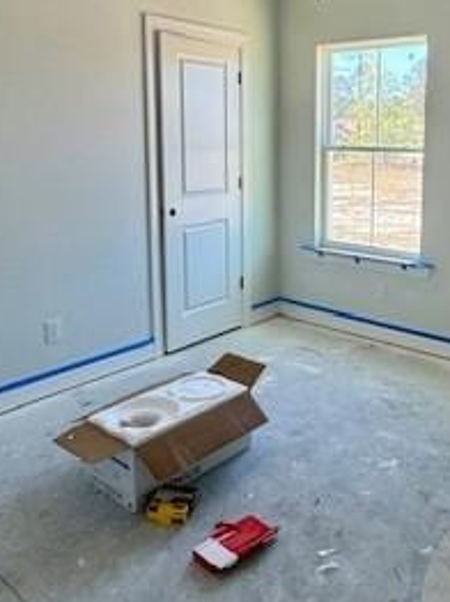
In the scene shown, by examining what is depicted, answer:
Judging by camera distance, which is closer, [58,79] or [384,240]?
[58,79]

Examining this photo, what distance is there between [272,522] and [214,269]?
2.07 meters

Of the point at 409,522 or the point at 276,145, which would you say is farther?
the point at 276,145

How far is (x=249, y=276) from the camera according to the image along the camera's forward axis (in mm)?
4291

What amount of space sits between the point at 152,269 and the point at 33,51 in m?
1.39

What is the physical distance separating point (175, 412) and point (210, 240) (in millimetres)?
1689

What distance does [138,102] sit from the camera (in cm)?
338

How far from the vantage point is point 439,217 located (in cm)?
344

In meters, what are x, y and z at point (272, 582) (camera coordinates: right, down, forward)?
(0.17, 0.86, 1.98)

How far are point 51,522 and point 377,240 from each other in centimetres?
254

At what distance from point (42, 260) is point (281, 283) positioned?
1.93 m

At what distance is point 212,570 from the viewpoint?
6.67 ft

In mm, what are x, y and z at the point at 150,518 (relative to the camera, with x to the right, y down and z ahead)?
(-241, 756, 2337)

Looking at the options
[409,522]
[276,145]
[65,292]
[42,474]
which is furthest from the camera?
[276,145]

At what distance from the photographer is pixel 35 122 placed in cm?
301

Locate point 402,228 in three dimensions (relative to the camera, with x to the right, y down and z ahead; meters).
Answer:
(1.19, -0.50, 3.70)

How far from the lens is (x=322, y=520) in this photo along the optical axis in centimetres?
225

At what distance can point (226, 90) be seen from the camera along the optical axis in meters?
3.76

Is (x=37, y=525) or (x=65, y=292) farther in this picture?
(x=65, y=292)

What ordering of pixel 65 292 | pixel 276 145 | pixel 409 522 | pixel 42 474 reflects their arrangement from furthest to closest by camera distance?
1. pixel 276 145
2. pixel 65 292
3. pixel 42 474
4. pixel 409 522

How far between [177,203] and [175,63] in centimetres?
85

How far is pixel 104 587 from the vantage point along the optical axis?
204cm

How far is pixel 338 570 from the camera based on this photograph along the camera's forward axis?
2.00 m
